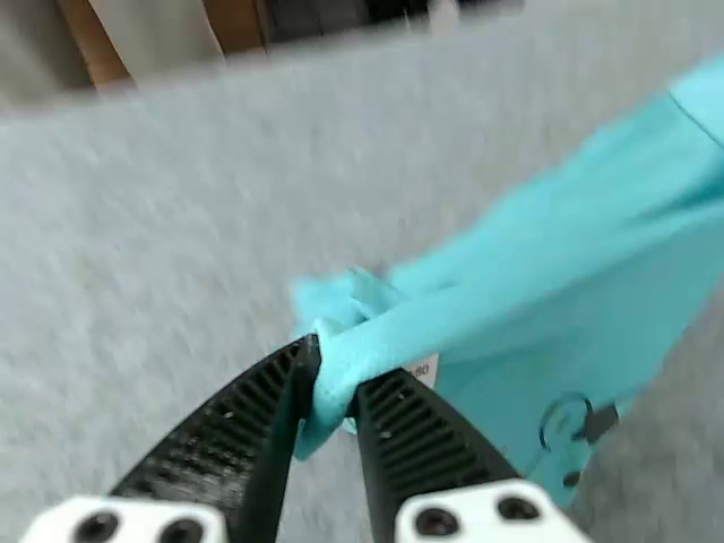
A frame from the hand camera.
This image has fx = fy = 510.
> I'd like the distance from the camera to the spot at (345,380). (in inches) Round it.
Roughly 5 in.
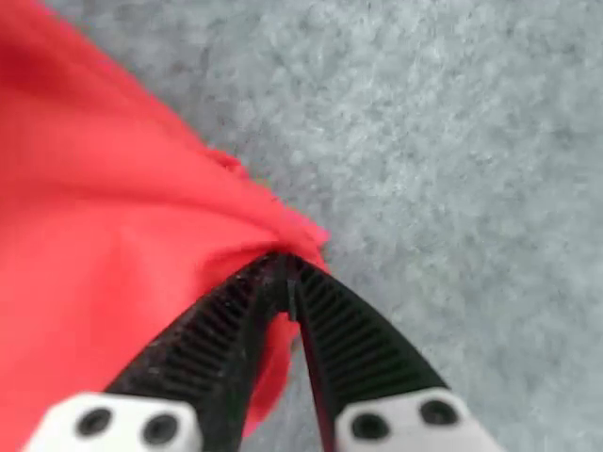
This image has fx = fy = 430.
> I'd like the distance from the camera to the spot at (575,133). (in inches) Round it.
Roughly 6 in.
